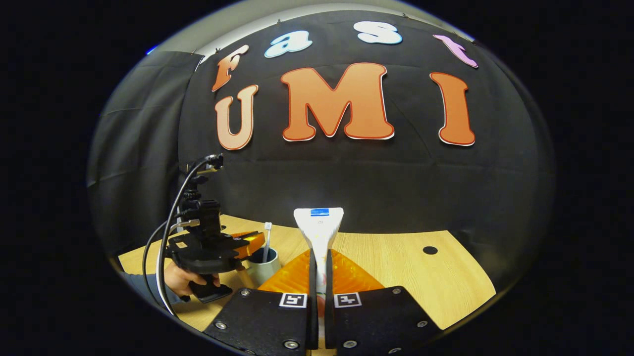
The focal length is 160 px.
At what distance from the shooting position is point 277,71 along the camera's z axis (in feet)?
1.451

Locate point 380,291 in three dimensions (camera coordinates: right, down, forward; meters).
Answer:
(0.034, 0.070, 0.063)

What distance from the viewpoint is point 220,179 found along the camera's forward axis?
67.8 centimetres

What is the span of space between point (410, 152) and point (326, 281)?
0.445m

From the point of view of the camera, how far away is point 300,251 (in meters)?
0.432

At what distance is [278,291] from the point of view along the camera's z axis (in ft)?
0.240

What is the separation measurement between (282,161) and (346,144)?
236 millimetres

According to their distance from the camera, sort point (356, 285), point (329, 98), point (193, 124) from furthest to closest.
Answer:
point (193, 124) > point (329, 98) > point (356, 285)

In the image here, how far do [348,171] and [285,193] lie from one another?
249 millimetres

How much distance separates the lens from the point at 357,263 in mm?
360

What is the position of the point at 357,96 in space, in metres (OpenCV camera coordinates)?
(0.114, -0.291, 0.394)

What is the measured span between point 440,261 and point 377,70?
0.652 m

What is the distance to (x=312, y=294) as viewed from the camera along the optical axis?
0.236 ft

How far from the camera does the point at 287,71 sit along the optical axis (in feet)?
1.415

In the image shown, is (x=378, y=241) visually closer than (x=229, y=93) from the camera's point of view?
Yes

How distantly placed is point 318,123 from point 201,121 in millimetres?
665

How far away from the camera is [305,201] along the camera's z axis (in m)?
0.557

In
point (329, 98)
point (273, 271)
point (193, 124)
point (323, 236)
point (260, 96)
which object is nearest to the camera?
point (323, 236)

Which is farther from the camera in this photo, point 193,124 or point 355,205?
point 193,124

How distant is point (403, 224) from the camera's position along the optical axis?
1.539ft

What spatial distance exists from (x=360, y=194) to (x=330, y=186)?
0.102 meters

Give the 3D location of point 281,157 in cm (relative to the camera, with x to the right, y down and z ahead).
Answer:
(-13.1, -9.9, 53.8)
